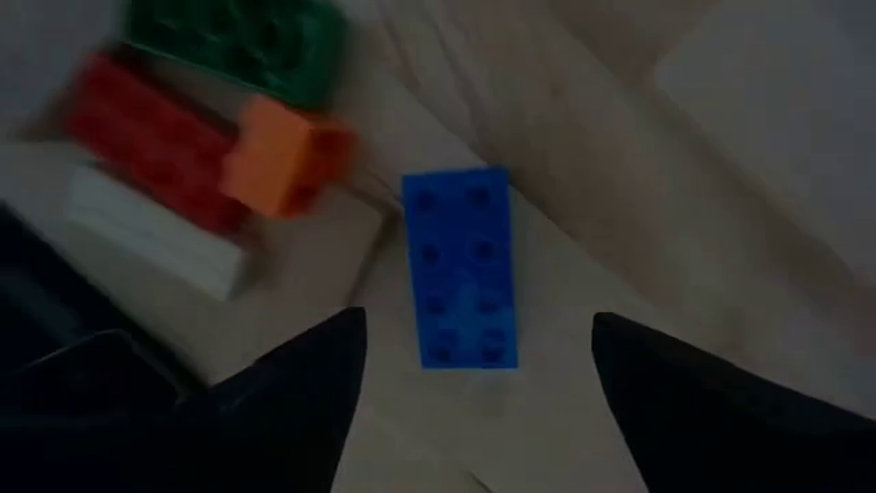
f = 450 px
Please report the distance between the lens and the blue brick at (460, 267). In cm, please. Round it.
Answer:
14 centimeters
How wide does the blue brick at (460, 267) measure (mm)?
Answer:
33 millimeters
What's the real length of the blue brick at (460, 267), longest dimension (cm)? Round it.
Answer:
6 centimeters
